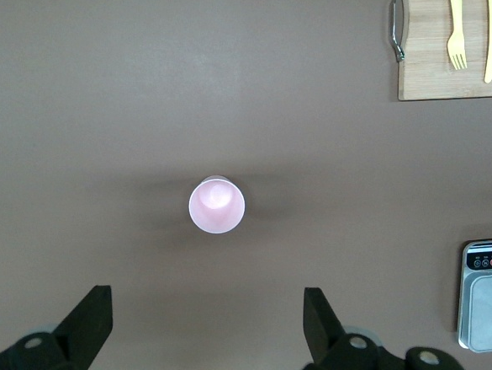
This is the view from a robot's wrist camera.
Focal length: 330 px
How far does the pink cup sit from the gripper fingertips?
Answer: Approx. 35.8 cm.
